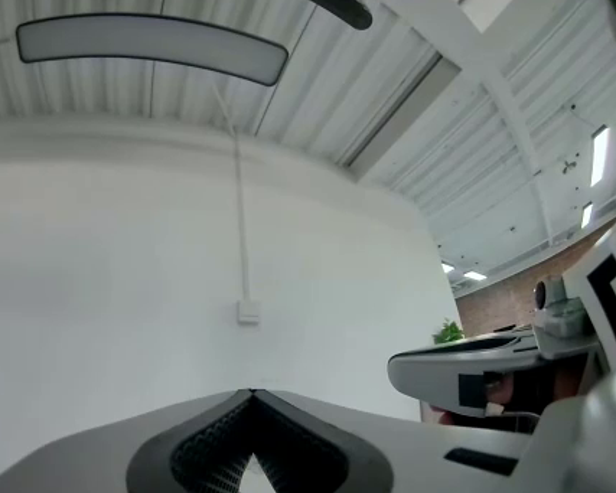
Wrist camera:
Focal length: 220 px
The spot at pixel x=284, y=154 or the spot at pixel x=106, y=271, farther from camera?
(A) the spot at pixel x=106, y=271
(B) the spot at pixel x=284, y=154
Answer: (B)
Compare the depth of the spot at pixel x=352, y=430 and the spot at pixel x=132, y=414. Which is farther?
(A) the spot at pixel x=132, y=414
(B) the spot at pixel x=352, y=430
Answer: (A)
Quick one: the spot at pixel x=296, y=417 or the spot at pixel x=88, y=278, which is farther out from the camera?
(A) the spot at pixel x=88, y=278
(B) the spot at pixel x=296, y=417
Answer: (A)
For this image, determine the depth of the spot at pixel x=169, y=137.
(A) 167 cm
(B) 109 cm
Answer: (B)
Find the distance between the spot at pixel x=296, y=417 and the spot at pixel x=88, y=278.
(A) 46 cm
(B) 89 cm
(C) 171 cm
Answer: (B)
